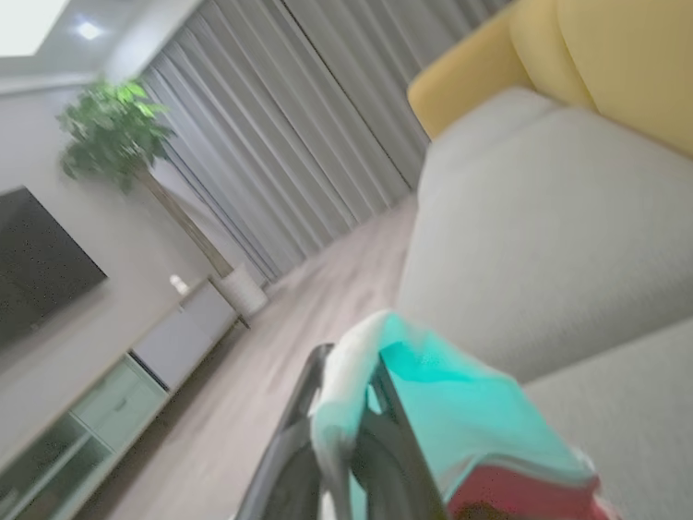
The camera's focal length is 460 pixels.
[request] From the camera's point of view, which is nearer: point (344, 15) or point (257, 270)?
[reply] That's point (344, 15).
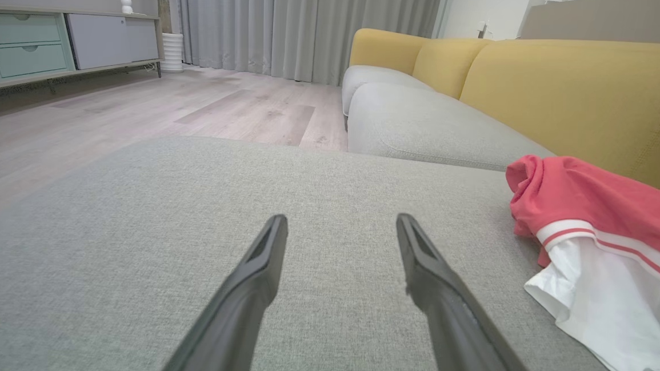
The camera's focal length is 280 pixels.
[request] From the camera's point of view, which is nearer: point (128, 262) or point (421, 7)?
[reply] That's point (128, 262).
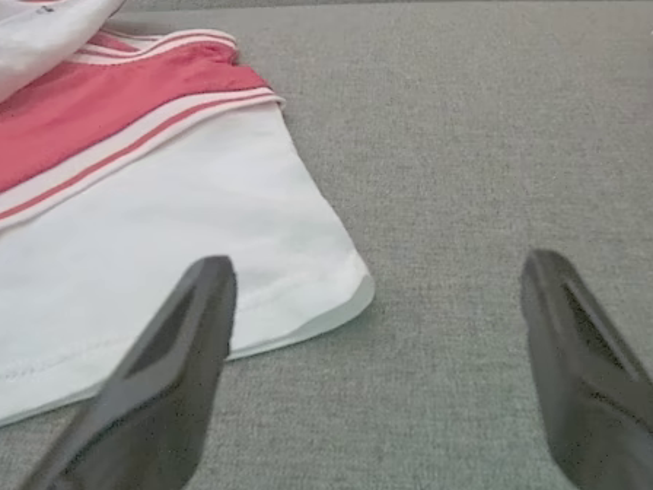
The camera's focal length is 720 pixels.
[request] From the camera's point of view, which is nearer: point (588, 73) or point (130, 199)?
[reply] That's point (130, 199).
